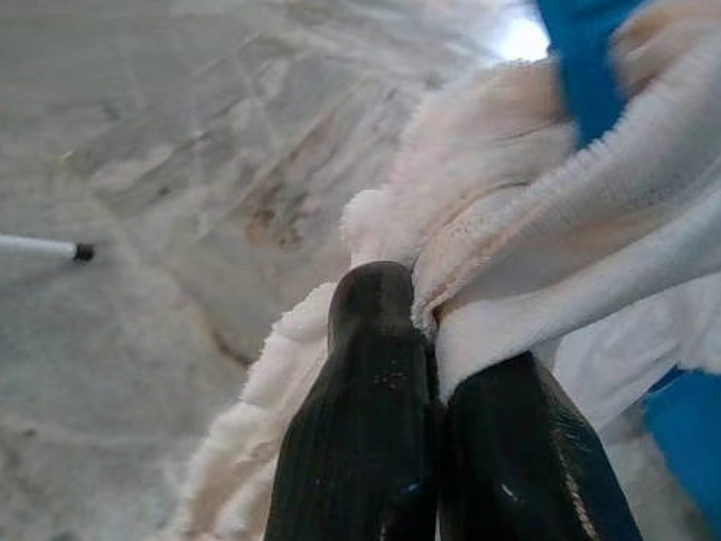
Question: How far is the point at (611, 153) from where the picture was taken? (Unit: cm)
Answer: 7 cm

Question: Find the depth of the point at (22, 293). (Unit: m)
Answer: 0.88 m

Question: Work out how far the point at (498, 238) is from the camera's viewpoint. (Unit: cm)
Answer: 7 cm

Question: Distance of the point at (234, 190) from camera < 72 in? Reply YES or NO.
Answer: YES

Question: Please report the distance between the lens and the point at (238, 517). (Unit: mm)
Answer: 107 mm

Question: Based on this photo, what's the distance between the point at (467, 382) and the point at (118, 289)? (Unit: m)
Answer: 0.94 m

